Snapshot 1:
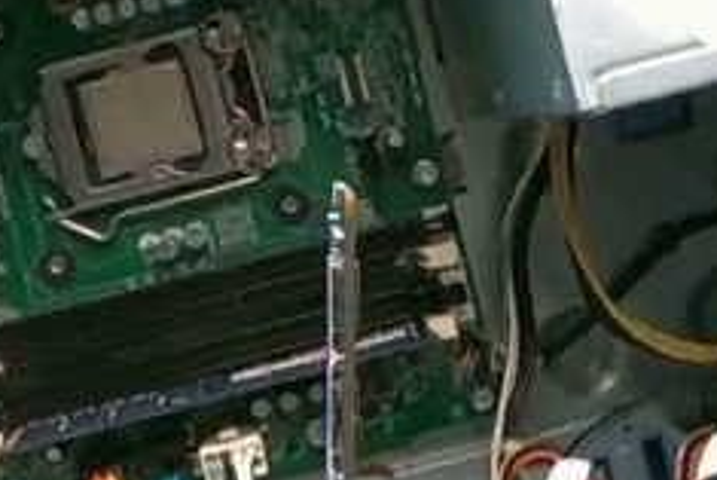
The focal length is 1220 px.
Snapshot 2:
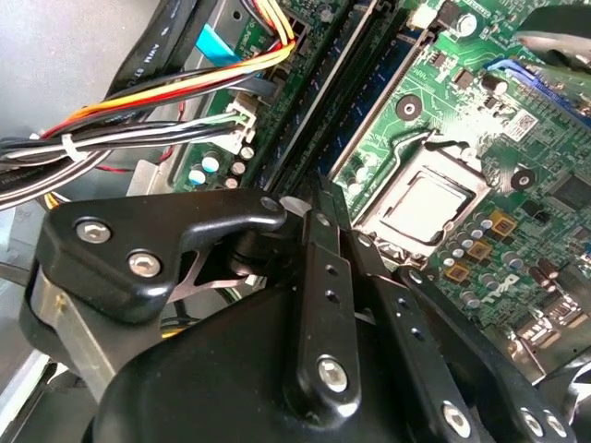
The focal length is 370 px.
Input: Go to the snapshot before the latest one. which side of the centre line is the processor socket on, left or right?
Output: Left.
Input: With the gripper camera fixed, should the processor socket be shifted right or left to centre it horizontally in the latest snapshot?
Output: Left.
